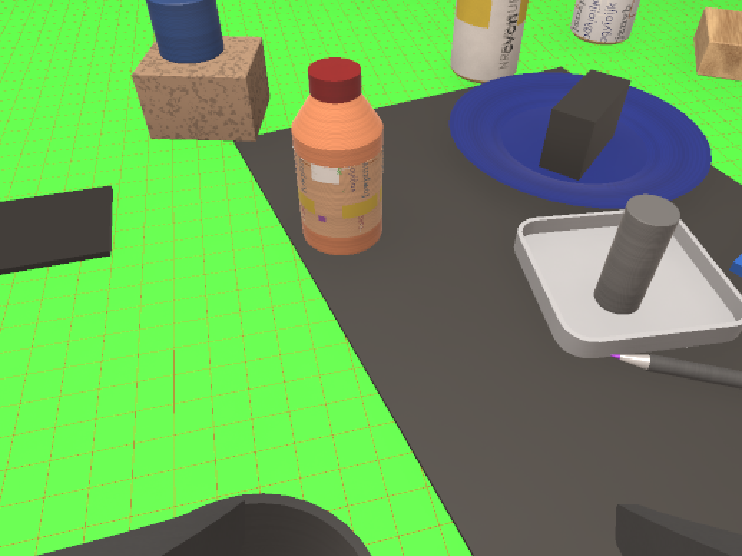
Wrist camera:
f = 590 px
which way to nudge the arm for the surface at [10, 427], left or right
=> I'm going with left.
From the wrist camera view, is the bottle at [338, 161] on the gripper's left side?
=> yes
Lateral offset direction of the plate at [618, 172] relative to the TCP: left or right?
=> It's right for the plate at [618, 172].
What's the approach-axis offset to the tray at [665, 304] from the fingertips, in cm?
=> Estimated 22.9 centimeters.
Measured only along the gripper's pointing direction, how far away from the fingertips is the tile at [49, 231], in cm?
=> 27.1 centimeters ahead.
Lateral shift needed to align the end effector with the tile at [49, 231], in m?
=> Probably 0.241 meters to the left.
